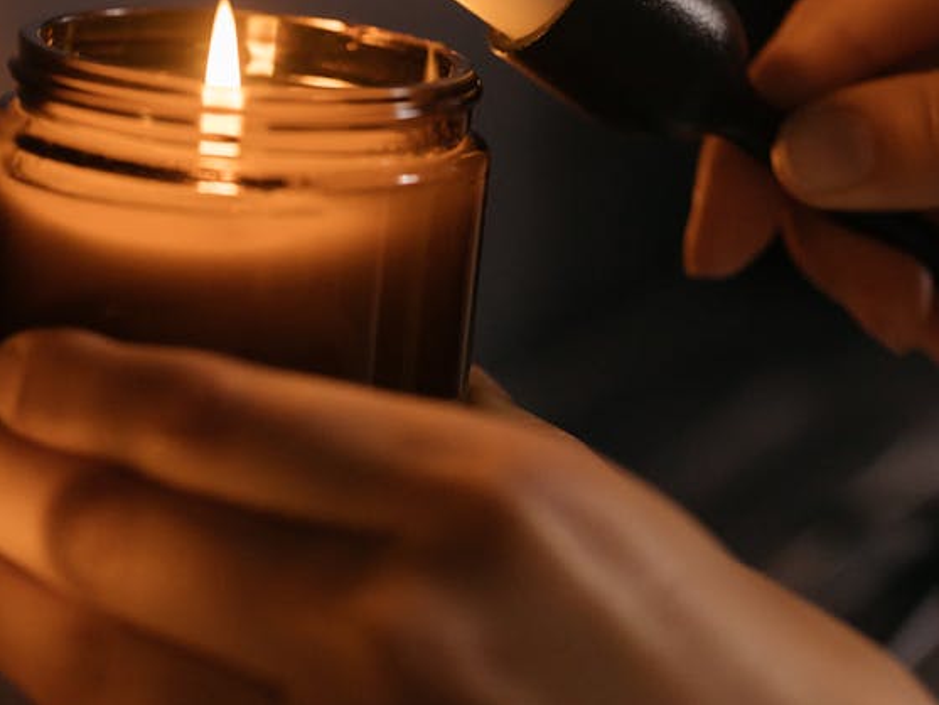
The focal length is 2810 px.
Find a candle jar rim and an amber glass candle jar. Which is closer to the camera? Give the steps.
Candle jar rim: pixel (268, 59), depth: about 45.0 cm
Amber glass candle jar: pixel (238, 196), depth: about 38.2 cm
Comparison: 38.2 < 45.0
Answer: amber glass candle jar
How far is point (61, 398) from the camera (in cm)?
35.5
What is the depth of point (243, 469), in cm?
34.0
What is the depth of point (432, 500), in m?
0.340
